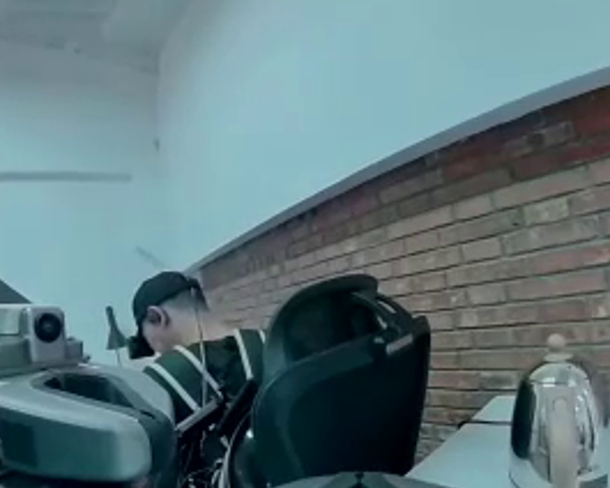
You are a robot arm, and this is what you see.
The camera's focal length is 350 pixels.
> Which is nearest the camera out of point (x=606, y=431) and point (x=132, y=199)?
Point (x=606, y=431)
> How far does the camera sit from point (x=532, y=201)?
73.9 centimetres
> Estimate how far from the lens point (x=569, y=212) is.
66.8 centimetres
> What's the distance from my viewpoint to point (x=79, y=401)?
12.9 centimetres
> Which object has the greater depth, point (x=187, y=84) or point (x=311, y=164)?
Point (x=187, y=84)
